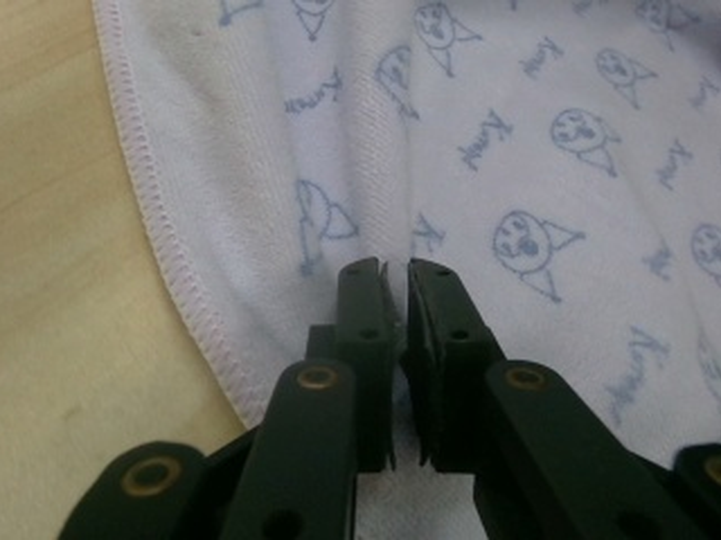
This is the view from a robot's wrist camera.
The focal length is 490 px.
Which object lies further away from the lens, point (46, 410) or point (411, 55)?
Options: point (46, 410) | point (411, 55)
point (411, 55)
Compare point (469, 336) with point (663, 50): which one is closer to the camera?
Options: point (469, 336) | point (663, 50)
point (469, 336)
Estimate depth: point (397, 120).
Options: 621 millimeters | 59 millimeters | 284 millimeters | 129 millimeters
129 millimeters
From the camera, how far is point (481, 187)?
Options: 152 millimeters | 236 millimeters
152 millimeters
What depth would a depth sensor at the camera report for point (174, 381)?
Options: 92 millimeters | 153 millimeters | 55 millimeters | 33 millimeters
92 millimeters
